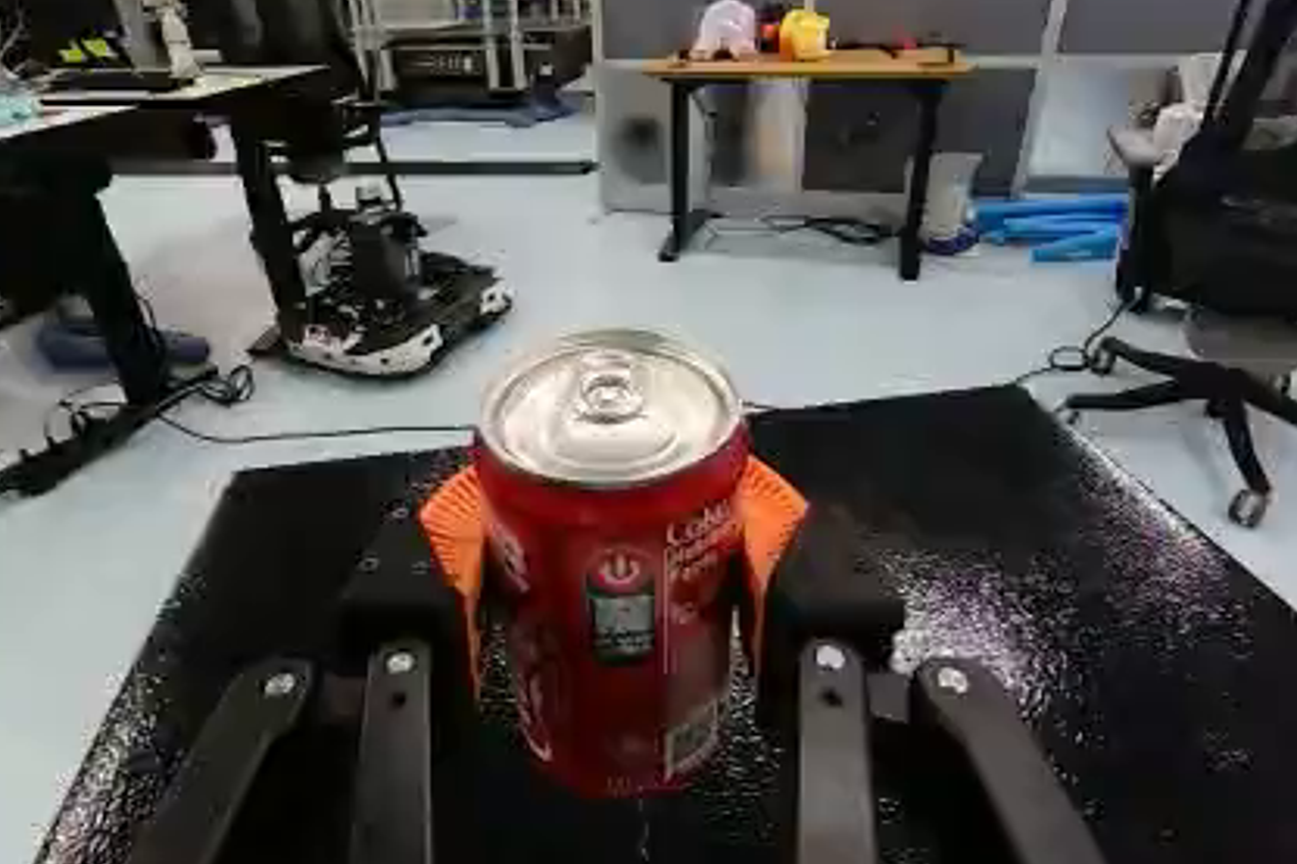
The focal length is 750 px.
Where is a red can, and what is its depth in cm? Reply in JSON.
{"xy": [612, 435], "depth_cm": 15.6}
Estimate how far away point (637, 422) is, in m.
0.159
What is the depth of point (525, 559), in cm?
15.6
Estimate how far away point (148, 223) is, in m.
3.632
